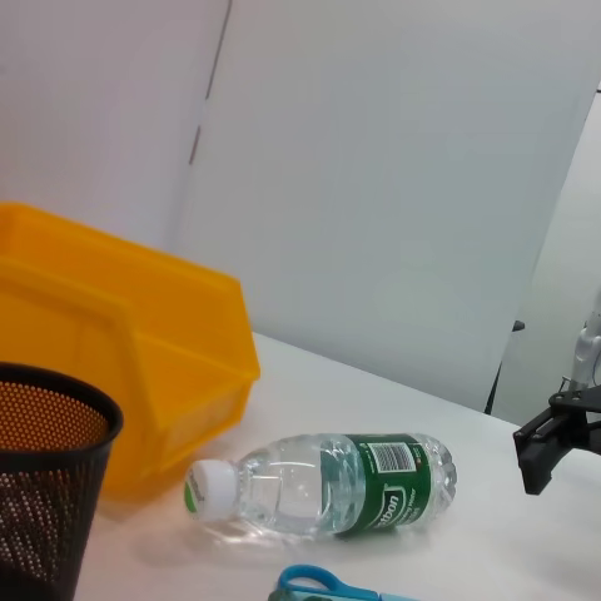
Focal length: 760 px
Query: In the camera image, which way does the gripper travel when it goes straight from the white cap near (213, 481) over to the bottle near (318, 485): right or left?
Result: Right.
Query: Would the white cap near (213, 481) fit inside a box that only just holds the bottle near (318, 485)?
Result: Yes.
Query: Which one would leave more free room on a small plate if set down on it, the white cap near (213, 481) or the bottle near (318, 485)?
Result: The white cap.
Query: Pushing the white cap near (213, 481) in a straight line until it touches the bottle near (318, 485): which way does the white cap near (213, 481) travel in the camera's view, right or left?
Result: Right.
